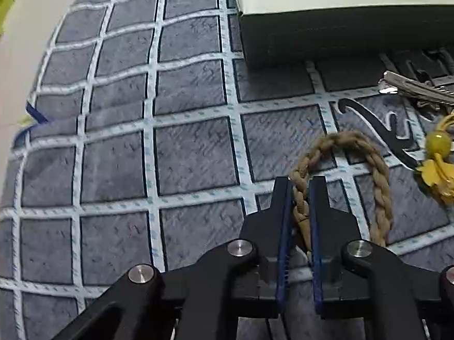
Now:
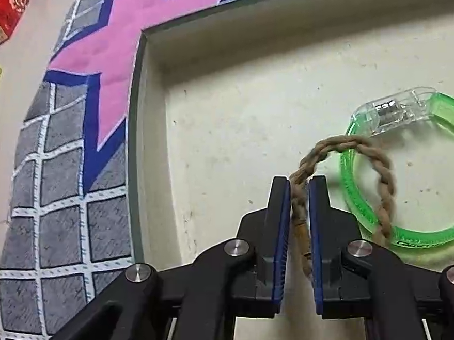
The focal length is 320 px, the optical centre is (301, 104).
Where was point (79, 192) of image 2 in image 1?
out of view
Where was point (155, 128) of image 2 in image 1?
out of view
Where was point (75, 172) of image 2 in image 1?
out of view
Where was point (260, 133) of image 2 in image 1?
out of view
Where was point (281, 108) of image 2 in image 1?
out of view
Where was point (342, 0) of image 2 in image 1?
out of view
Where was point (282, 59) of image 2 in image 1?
out of view
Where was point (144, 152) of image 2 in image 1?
out of view
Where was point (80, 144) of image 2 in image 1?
out of view
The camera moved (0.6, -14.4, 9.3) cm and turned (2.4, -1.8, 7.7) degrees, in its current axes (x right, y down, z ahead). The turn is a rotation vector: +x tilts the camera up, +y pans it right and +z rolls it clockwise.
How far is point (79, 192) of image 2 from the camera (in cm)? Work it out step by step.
Match in image 1: out of view, so can't triangulate
Estimated depth ≈ 14.4 cm
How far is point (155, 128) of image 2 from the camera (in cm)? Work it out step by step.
Match in image 1: out of view, so can't triangulate
Estimated depth ≈ 15.3 cm
